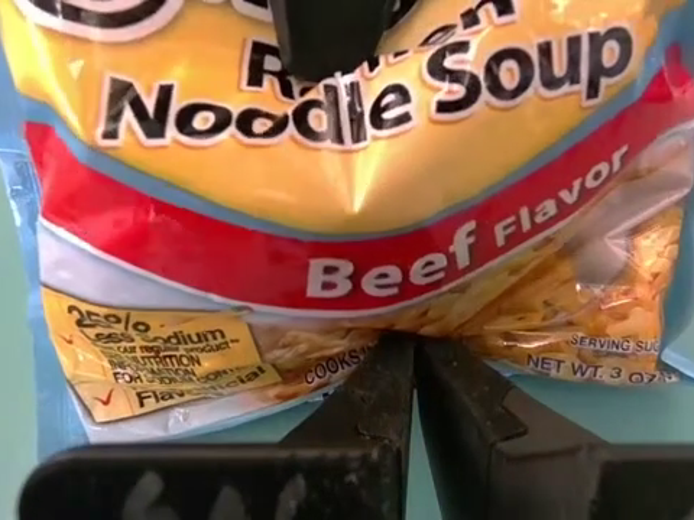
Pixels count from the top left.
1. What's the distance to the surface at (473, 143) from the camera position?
The depth is 0.068 meters.
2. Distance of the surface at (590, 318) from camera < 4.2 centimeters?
no
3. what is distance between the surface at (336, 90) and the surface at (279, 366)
I'd say 0.050 meters.
